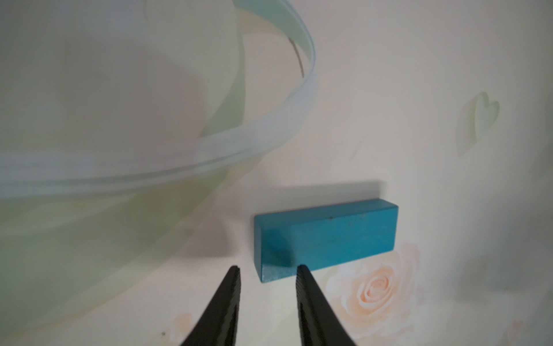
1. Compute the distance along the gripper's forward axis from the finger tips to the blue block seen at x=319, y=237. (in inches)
about 0.7 inches
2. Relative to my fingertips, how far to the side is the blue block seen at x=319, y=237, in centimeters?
2.7 centimeters to the right
